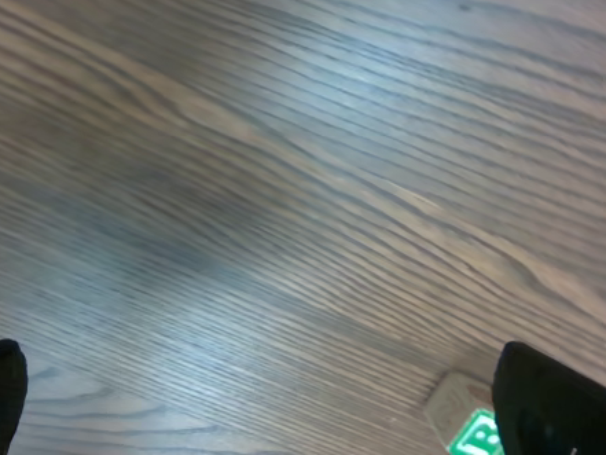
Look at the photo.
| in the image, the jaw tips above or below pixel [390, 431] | above |
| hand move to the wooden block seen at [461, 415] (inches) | right: 4.2, down: 4.8, forward: 3.4 |
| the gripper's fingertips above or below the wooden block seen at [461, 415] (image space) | above |
